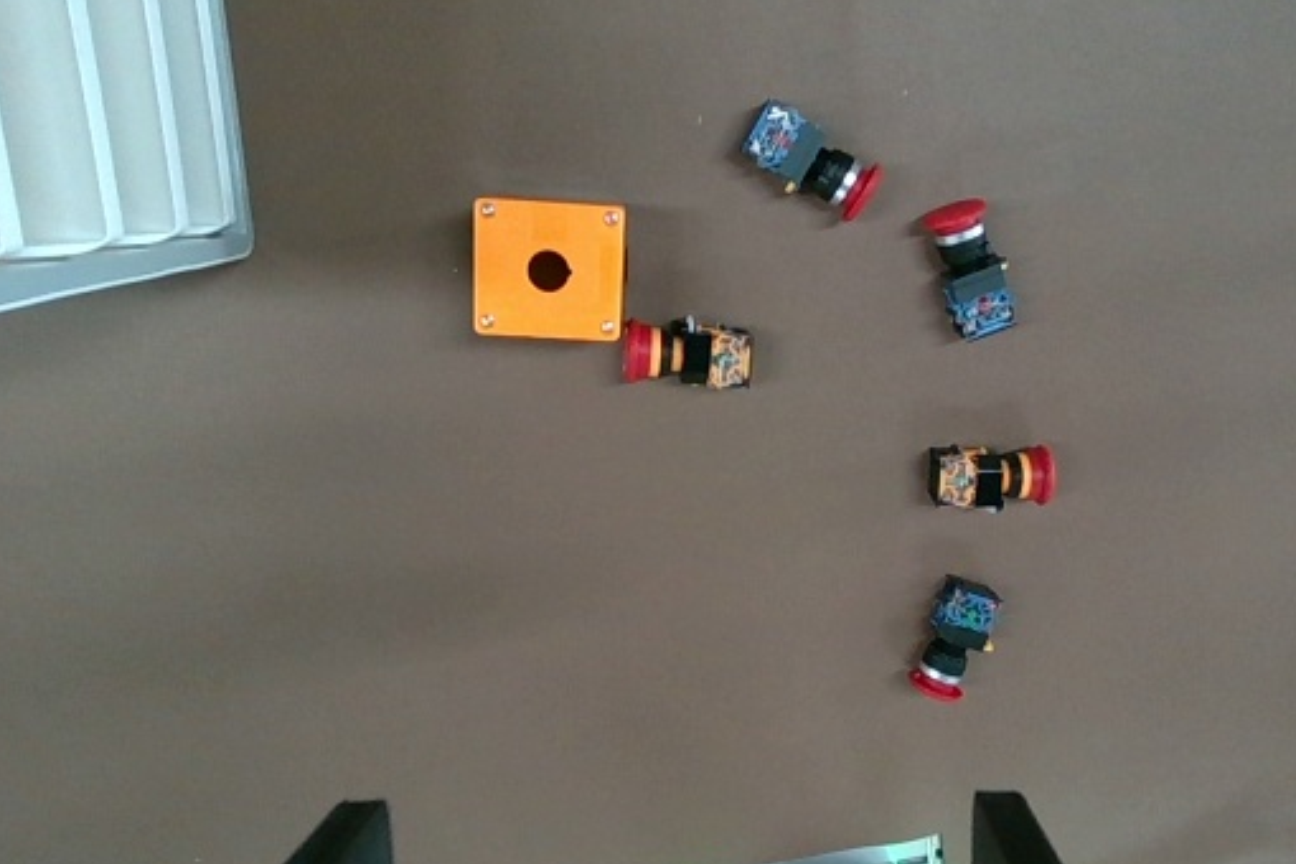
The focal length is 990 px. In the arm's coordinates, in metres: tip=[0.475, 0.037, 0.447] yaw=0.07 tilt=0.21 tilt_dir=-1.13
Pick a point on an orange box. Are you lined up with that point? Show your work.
Orange box: at (547, 257)
Spot straight below the gripper: (673, 346)
Offset right in the picture ≈ -0.065 m
Offset up in the picture ≈ 0.056 m
Picture right, in the arm's axes = (cos(yaw), sin(yaw)) = (cos(0.07), sin(0.07)) = (0.998, 0.070)
Picture up, in the arm's axes = (-sin(yaw), cos(yaw)) = (-0.070, 0.998)
Move = offset right × picture right + offset up × picture up = -0.065 × (0.998, 0.070) + 0.056 × (-0.070, 0.998) = (-0.069, 0.051) m
Goal = tip + move = (0.475, 0.037) + (-0.069, 0.051) = (0.406, 0.088) m
Length of the move = √((-0.069)² + 0.051²) = 0.086 m
Lined up (within 0.02 m)? 0.086 ≥ 0.02, so no
